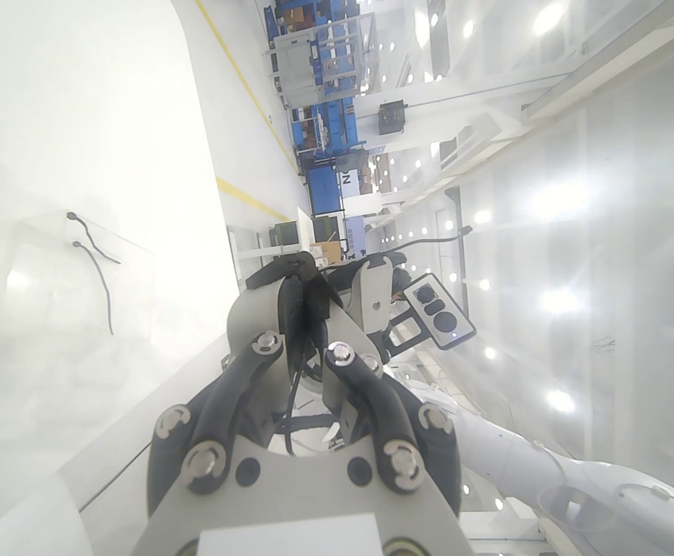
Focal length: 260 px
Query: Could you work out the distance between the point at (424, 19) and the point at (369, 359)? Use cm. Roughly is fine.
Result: 691 cm
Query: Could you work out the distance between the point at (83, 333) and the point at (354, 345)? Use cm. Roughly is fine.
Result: 27 cm
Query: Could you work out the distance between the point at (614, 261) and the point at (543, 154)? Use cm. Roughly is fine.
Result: 199 cm
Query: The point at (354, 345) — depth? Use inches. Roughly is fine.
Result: 4 in
